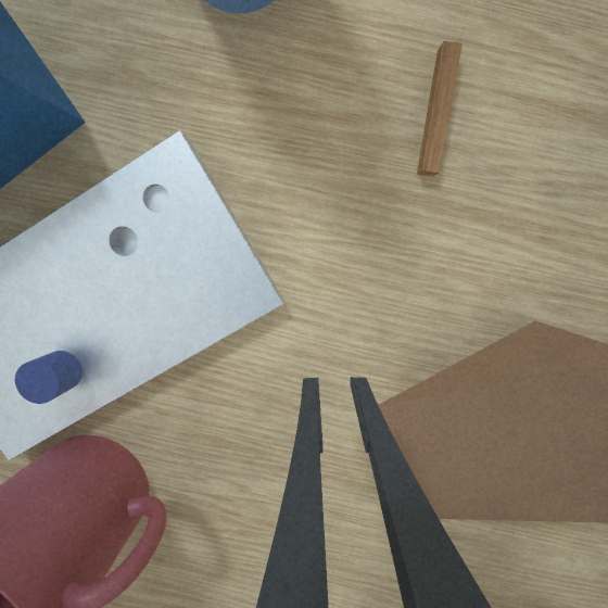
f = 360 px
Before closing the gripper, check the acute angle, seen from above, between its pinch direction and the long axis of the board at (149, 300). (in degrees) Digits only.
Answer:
29
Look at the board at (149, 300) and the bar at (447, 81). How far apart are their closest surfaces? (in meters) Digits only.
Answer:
0.102
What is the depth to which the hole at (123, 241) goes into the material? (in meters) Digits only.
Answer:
0.009
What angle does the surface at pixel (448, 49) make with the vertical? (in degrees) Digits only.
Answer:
89
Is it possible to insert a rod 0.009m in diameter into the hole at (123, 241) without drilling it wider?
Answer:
Yep.
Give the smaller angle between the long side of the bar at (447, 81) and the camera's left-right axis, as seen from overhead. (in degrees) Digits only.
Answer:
83
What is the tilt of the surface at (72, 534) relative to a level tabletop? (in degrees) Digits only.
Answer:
89
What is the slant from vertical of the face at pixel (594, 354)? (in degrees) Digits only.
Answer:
0
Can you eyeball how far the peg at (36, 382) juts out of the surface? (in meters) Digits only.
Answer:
0.020
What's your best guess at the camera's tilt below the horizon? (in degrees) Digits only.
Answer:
81
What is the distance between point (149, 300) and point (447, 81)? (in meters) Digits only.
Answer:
0.200
